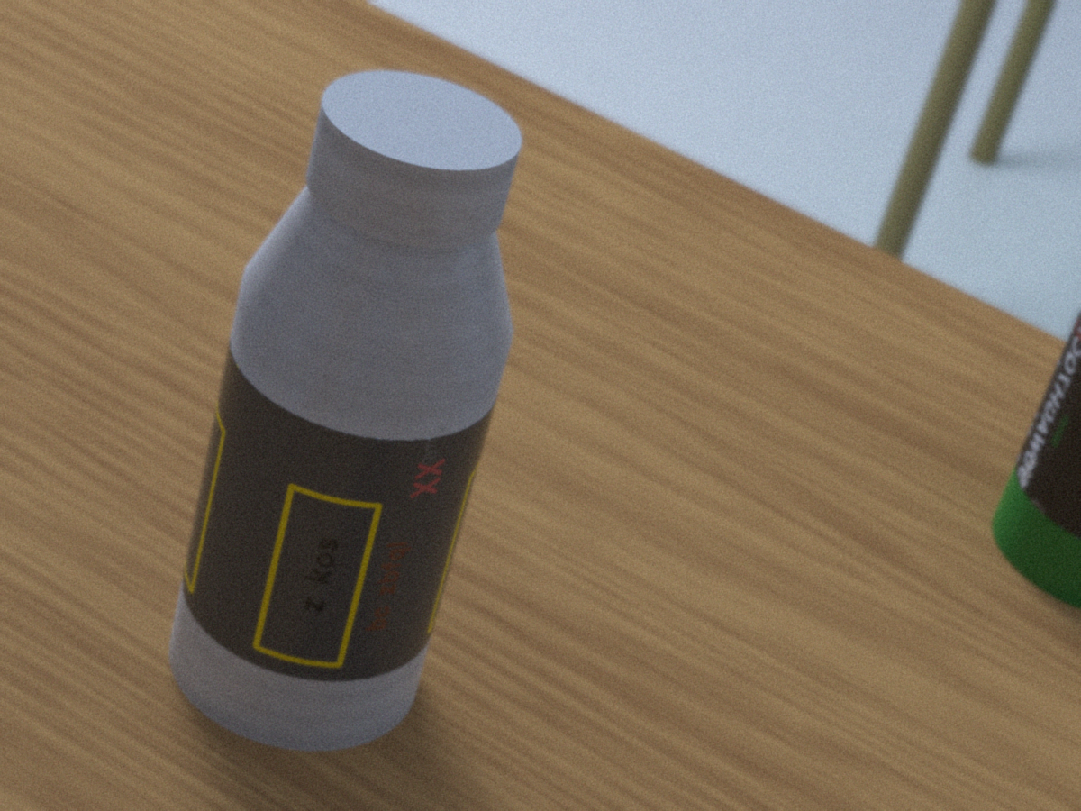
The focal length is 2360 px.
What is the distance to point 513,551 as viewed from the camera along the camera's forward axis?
44.5cm

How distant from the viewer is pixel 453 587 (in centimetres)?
43.1

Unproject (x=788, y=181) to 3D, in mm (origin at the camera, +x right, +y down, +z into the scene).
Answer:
(225, -203, 2136)

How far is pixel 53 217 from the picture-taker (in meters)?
0.506

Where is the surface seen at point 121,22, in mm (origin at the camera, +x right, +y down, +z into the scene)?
(-105, -96, 593)

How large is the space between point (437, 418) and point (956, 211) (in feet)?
6.123

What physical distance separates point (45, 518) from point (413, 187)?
120 mm

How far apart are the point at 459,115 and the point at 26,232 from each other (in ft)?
0.579

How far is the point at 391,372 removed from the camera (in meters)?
0.346

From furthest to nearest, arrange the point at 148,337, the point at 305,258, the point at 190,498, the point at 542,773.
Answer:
the point at 148,337
the point at 190,498
the point at 542,773
the point at 305,258

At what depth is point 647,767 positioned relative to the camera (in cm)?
40.2

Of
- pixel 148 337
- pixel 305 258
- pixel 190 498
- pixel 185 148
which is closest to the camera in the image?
pixel 305 258

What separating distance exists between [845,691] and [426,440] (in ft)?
0.384

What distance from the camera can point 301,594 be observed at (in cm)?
36.7

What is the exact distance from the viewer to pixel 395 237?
34.1 centimetres

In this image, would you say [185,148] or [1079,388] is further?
[185,148]

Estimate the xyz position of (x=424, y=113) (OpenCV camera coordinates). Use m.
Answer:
(-0.017, -0.043, 0.348)

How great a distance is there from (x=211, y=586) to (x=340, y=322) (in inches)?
2.23

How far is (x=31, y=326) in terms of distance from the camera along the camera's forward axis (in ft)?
1.540

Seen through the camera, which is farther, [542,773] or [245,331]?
[542,773]

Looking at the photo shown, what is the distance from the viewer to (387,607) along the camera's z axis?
1.223 feet

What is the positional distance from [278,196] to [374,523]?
0.191 metres
